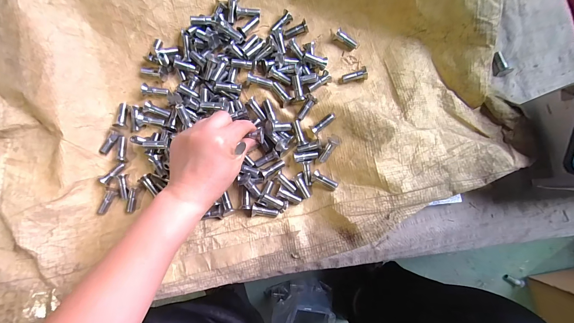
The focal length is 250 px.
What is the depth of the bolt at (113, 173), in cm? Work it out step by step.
Endpoints: (100, 183), (125, 163)
Real size ≈ 4.5 cm
Size in pixels = √((125 − 100)² + (183 − 163)²) = 32 px
Distance from the camera = focal length × real size ÷ size in pixels = 250 × 4.5 ÷ 32 = 35.2 cm
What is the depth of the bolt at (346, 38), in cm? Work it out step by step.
Endpoints: (335, 32), (355, 48)
Real size ≈ 3.8 cm
Size in pixels = √((355 − 335)² + (48 − 32)²) = 26 px
Distance from the camera = focal length × real size ÷ size in pixels = 250 × 3.8 ÷ 26 = 36.5 cm
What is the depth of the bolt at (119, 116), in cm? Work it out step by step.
Endpoints: (125, 103), (117, 127)
Real size ≈ 3.6 cm
Size in pixels = √((125 − 117)² + (127 − 103)²) = 25 px
Distance from the camera = focal length × real size ÷ size in pixels = 250 × 3.6 ÷ 25 = 36.0 cm
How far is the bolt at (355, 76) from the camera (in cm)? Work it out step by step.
Endpoints: (339, 83), (367, 70)
Real size ≈ 4.5 cm
Size in pixels = √((367 − 339)² + (83 − 70)²) = 31 px
Distance from the camera = focal length × real size ÷ size in pixels = 250 × 4.5 ÷ 31 = 36.3 cm
